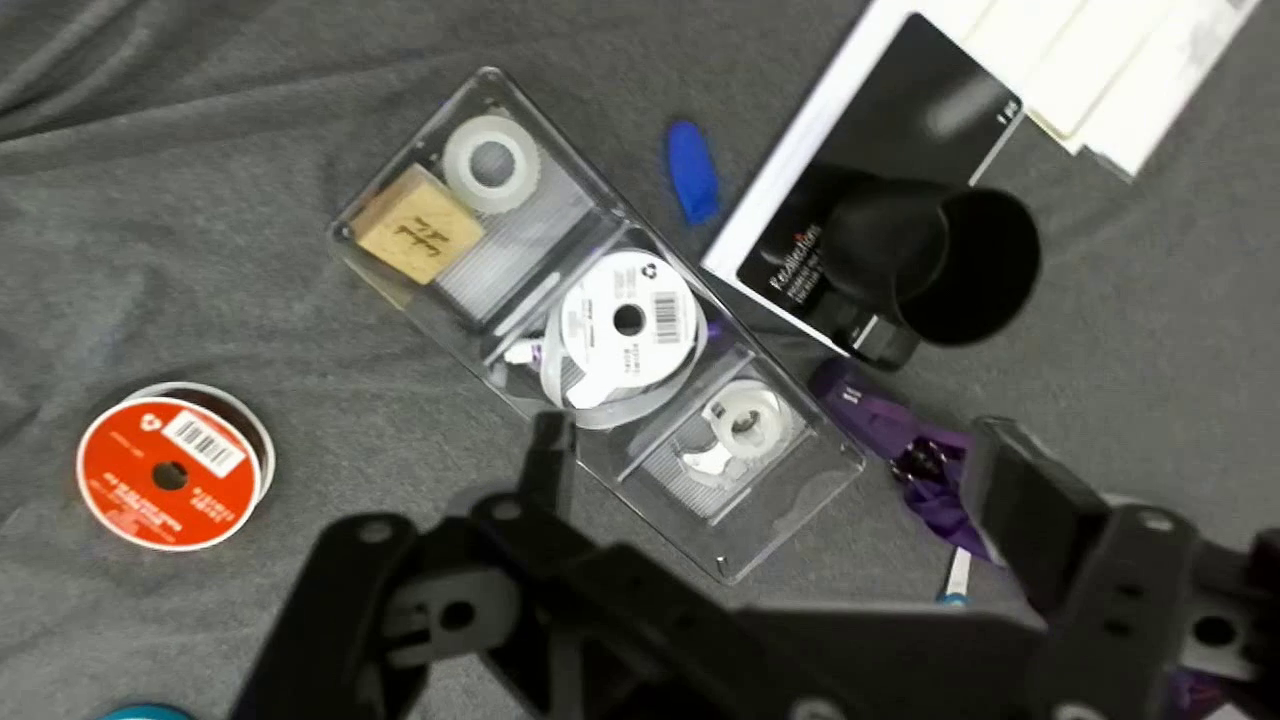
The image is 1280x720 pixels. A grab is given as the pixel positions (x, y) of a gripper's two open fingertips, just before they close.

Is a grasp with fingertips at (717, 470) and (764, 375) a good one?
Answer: Yes

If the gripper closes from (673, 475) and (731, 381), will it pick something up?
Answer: No

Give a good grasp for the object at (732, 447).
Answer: [[722, 461], [770, 389]]

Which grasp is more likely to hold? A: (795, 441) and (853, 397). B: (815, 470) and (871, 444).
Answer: B

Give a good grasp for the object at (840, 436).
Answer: [[810, 441], [850, 415]]

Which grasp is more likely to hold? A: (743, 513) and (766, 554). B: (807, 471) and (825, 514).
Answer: A

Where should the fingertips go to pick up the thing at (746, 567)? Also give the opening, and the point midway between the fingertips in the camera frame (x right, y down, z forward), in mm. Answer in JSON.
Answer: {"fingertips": [[754, 499], [768, 561]], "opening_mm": 55, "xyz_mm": [86, 118, 518]}

